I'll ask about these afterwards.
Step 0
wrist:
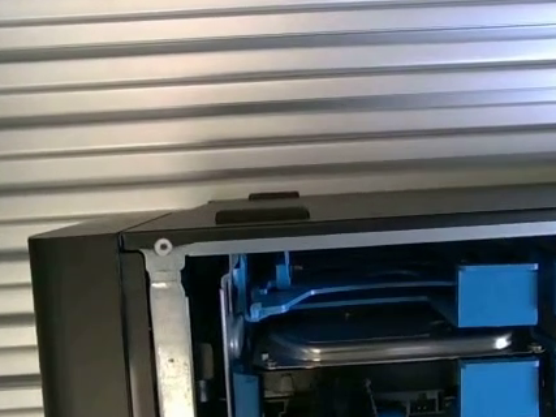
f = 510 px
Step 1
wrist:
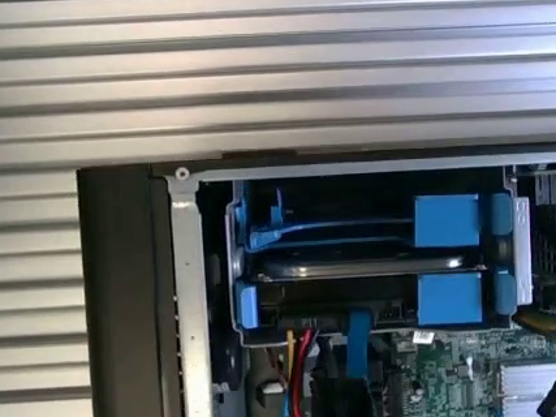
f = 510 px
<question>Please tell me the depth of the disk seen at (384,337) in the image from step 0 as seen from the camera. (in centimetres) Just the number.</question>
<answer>17.6</answer>
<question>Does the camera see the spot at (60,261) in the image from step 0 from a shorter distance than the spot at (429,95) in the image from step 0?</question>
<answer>Yep.</answer>
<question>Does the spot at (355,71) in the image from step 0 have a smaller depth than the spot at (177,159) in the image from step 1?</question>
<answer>Yep.</answer>
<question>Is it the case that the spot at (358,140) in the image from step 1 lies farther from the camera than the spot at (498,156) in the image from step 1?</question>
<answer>Yep.</answer>
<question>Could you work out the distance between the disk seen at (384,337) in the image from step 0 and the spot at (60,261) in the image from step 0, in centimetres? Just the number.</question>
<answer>10.7</answer>
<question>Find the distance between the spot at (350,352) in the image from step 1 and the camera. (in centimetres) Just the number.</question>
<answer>20.2</answer>
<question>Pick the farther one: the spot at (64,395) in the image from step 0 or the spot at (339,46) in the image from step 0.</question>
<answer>spot at (339,46) in the image from step 0</answer>
